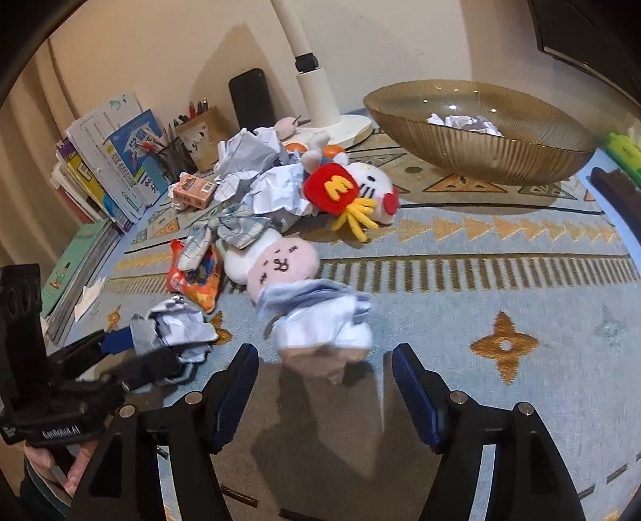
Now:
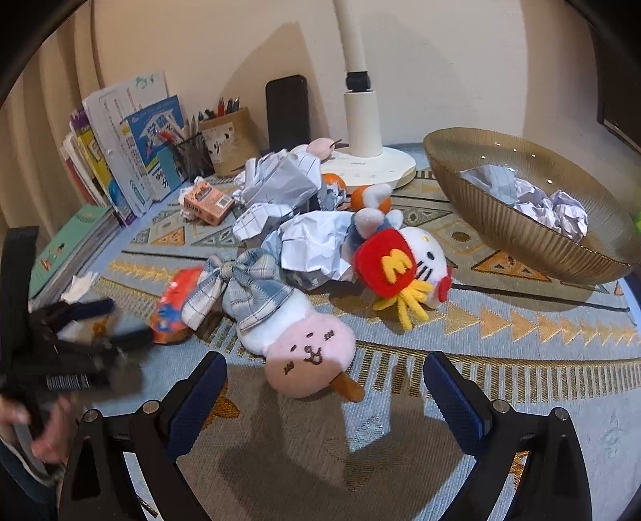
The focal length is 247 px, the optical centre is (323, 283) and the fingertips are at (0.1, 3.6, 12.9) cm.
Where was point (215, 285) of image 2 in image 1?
[206, 235]
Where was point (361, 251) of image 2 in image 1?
[307, 182]
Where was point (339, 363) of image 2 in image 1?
[303, 269]
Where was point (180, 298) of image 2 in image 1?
[177, 255]
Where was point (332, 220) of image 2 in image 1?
[288, 170]
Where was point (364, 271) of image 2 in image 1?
[312, 196]
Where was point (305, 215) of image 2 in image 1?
[267, 171]
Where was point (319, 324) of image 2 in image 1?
[285, 243]
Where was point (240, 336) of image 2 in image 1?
[226, 268]
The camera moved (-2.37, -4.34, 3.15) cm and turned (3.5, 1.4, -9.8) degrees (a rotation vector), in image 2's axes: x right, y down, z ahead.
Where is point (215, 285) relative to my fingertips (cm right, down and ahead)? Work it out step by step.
Same point in image 1: (206, 235)
Lens distortion: too large to triangulate
Estimated depth ≈ 14.4 cm
Right of the camera ≈ -6.8 cm
Down from the camera ≈ 0.1 cm
From the fingertips = (right, down, depth) - fingertips = (-6.8, 0.1, 14.4) - (0.1, 3.6, 12.9) = (-6.9, -3.5, 1.5) cm
Between the fingers? no
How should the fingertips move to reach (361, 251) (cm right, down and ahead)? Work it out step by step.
Same point in image 1: (307, 182)
Lens distortion: too large to triangulate
Estimated depth ≈ 13.1 cm
Right of the camera = (x - centre x) * depth / focal length = (361 - 323) * 13.1 / 247 = 2.0 cm
Down from the camera = (y - centre y) * depth / focal length = (251 - 283) * 13.1 / 247 = -1.7 cm
From the fingertips = (right, down, depth) - fingertips = (2.0, -1.7, 13.1) - (0.1, 3.6, 12.9) = (1.9, -5.3, 0.2) cm
Between the fingers? no
